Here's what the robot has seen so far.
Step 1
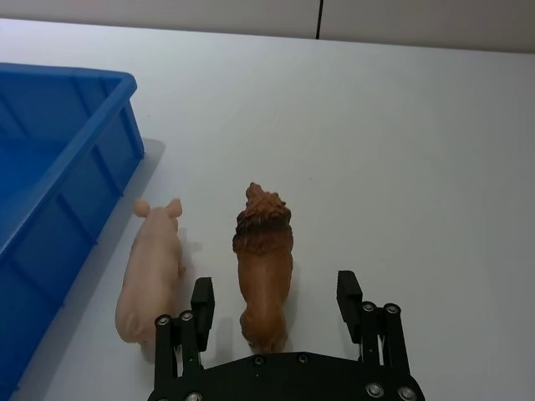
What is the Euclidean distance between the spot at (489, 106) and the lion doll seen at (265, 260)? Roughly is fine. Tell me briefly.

Roughly 0.34 m.

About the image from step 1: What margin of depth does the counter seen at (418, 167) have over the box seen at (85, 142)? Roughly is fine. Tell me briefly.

By about 0.09 m.

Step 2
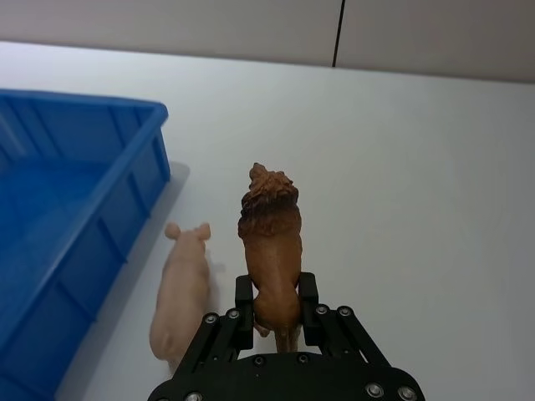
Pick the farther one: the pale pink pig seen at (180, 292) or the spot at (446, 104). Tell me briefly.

The spot at (446, 104).

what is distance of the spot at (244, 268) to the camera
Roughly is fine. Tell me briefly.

About 0.25 m.

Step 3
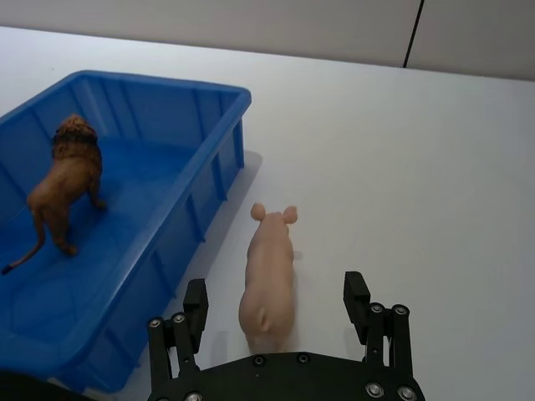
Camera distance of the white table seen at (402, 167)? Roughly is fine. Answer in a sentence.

The camera is 0.31 m from the white table seen at (402, 167).

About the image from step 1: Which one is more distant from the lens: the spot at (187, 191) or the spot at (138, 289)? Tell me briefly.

The spot at (187, 191).

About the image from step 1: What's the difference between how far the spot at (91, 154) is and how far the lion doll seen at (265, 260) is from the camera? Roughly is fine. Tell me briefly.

Just about 0.06 m.

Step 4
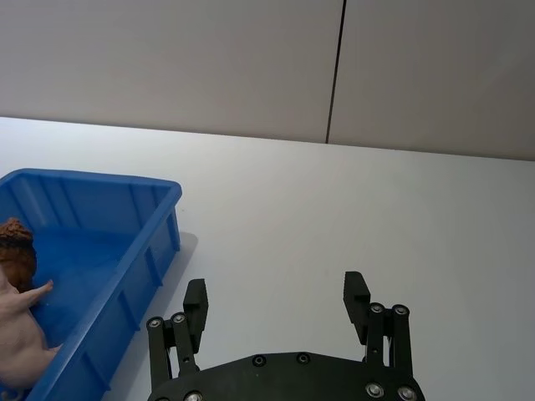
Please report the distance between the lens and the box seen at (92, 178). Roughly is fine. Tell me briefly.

Looks like 0.32 m.

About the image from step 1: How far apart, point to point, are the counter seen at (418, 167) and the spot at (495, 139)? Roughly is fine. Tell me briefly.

Close to 0.10 m.

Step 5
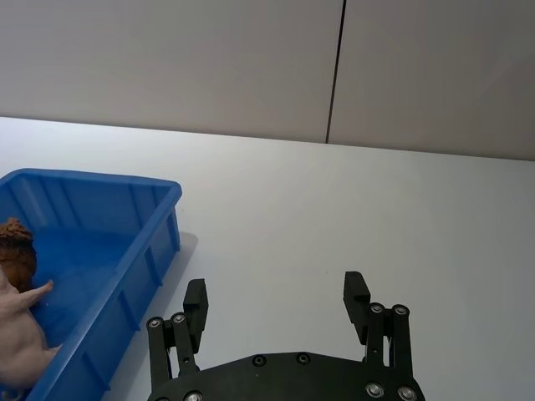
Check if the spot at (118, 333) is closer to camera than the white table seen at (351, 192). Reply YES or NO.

YES.

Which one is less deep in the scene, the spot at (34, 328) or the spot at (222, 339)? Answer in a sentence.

The spot at (34, 328) is nearer.

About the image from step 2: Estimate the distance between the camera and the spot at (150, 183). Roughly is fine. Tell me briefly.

Around 0.28 m.

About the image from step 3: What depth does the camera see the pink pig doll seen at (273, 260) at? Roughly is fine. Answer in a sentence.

That's 0.19 m.

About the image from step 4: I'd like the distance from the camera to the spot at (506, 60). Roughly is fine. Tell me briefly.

Depth: 0.44 m.

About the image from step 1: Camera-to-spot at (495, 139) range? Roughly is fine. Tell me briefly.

Close to 0.32 m.

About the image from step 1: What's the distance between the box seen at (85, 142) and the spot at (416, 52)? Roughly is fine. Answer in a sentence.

They're about 0.42 m apart.

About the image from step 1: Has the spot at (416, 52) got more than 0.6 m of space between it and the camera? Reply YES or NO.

NO.

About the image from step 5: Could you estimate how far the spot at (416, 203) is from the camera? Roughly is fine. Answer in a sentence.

That's 0.41 m.

